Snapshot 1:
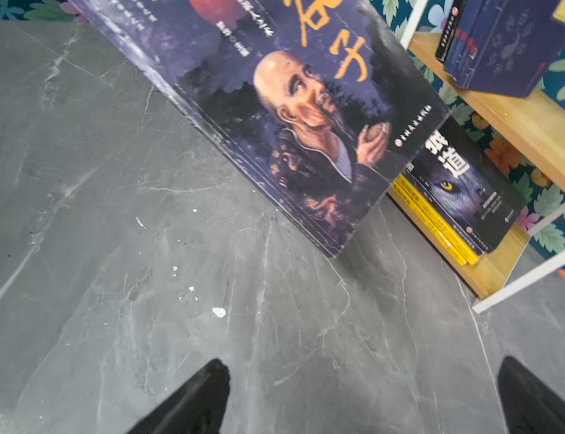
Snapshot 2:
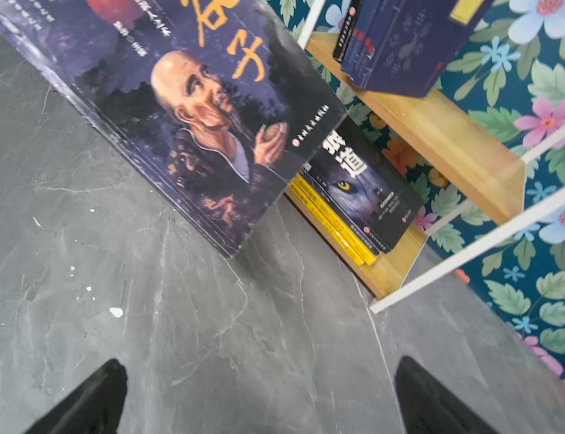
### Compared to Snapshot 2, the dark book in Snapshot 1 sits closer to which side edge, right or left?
right

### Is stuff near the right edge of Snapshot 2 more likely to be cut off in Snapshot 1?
yes

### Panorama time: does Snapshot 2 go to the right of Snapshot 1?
yes

